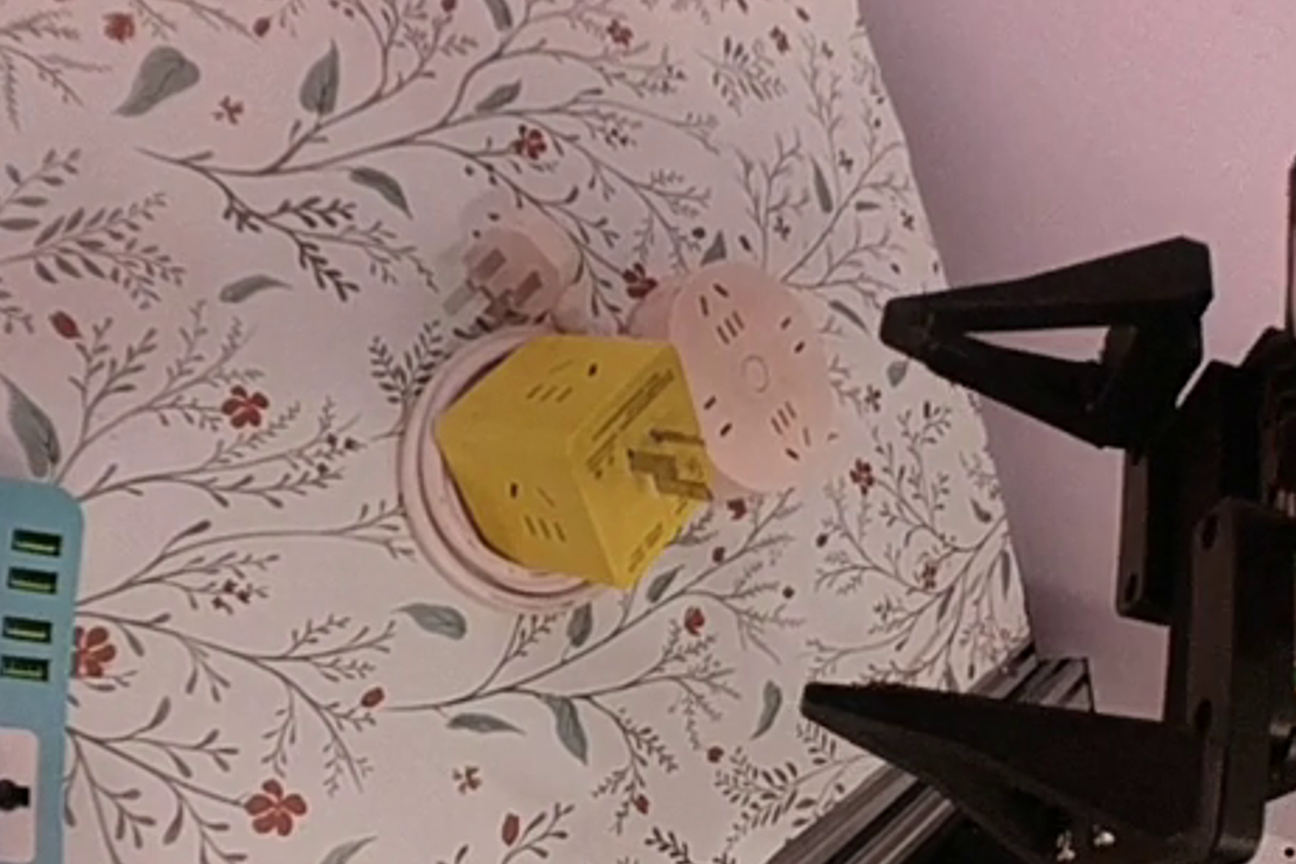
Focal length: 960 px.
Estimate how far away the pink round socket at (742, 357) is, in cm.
41.0
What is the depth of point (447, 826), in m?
0.306
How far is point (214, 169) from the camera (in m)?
0.267
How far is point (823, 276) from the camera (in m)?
0.481
